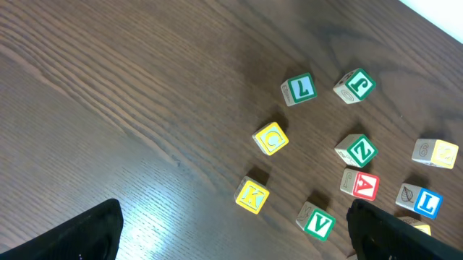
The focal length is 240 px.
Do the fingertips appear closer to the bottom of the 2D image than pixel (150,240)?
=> no
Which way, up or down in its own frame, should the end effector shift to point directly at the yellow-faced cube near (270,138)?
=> down
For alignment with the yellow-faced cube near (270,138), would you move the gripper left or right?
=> right
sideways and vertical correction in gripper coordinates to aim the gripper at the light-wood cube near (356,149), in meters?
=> 0.148m right and 0.072m down
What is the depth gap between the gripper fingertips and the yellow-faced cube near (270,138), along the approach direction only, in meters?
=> 0.172m
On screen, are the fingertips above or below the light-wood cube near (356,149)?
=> below
